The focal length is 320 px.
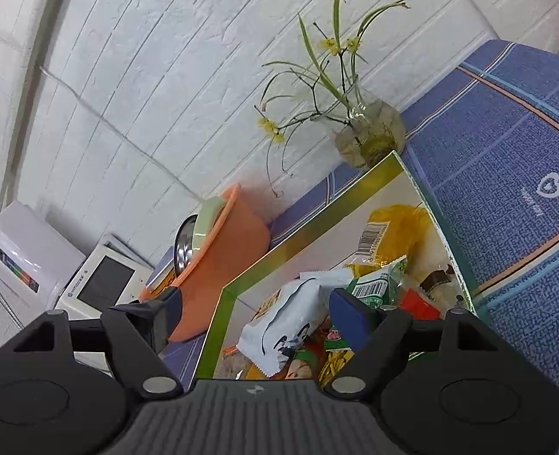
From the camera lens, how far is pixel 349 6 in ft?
1.35

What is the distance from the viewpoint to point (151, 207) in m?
0.72

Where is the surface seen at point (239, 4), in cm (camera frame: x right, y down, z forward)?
(-5.9, -36.3, 43.2)

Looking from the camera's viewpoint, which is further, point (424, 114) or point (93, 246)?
point (93, 246)

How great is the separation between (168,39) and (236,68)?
141mm

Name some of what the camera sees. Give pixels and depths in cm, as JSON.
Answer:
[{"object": "box", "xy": [298, 234], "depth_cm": 35.6}, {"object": "pale packet", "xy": [289, 320], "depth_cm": 22.8}]

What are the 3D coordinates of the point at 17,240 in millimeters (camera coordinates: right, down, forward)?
(-669, 43, 623)

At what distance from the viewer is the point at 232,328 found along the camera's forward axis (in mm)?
387

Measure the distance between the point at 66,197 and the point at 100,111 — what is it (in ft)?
1.04

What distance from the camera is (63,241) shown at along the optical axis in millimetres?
736

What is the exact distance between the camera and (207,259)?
44.8 centimetres

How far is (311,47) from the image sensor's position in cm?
45.9

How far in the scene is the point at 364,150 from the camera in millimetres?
439

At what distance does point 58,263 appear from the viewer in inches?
27.29

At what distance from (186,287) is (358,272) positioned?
0.944 feet

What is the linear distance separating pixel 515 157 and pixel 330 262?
0.23m

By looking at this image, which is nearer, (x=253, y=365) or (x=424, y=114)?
(x=253, y=365)

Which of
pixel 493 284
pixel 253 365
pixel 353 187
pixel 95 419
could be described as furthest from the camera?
pixel 353 187
